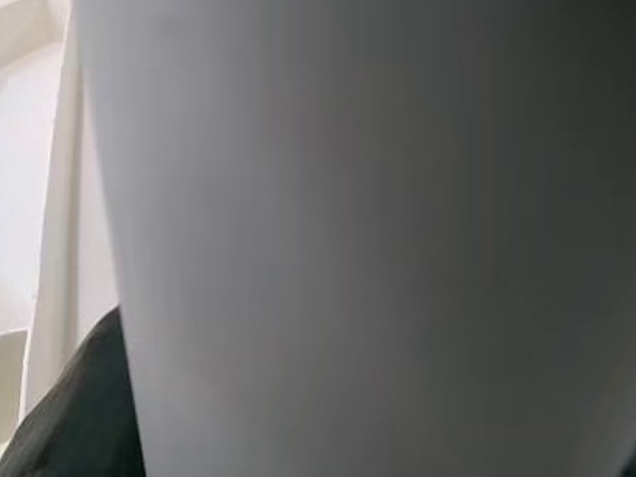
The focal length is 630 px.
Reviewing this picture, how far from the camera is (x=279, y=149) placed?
5.0cm

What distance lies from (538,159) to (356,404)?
2.6 cm

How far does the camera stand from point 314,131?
0.159ft

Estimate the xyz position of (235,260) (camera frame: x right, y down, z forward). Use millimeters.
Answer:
(-7, 2, 55)

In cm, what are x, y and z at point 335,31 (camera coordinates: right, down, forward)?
(0.1, -1.5, 4.6)

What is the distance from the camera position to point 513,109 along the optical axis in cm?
4.7

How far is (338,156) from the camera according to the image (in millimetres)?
49

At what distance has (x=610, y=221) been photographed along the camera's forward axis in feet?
0.175

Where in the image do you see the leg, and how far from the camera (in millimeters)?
[384,257], 51 millimeters

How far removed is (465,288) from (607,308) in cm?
1.5

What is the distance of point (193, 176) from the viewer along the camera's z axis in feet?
0.179

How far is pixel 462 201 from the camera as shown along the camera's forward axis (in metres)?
0.049

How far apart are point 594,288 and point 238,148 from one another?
3.3 cm

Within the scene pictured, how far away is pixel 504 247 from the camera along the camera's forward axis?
5.1 cm
